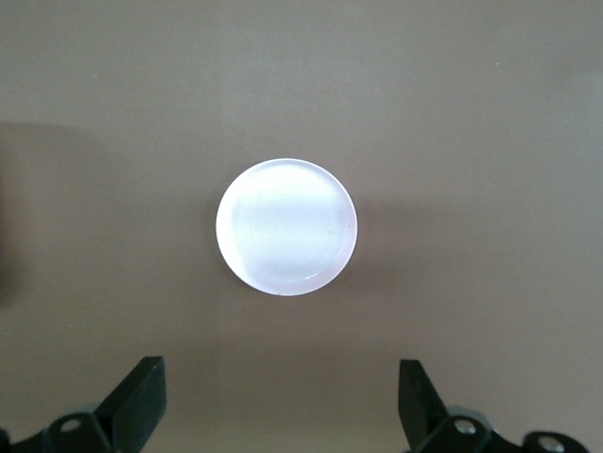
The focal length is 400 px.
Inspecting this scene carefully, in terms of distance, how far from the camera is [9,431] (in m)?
0.62

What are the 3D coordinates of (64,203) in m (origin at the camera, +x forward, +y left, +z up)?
(0.540, 0.318, 0.030)

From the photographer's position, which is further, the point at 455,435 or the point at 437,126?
the point at 437,126

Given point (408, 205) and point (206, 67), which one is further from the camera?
point (408, 205)

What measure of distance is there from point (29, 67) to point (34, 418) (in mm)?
504

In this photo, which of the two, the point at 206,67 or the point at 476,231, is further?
the point at 476,231

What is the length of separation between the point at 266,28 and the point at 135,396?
472 mm

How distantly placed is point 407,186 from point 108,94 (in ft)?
1.33

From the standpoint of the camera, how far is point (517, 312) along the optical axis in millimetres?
572

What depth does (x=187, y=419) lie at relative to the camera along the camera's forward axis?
2.008 ft

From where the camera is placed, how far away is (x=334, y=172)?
529mm

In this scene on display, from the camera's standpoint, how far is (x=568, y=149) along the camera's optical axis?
0.52 metres

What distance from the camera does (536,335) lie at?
58.0 centimetres

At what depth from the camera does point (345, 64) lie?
1.638 ft

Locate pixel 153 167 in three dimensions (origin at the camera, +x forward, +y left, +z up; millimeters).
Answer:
(529, 195, 77)

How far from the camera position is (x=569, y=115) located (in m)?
0.51

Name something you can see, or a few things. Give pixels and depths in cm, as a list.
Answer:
- pink plate [288,227]: 54.3 cm

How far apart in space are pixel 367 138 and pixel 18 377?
61.2 centimetres
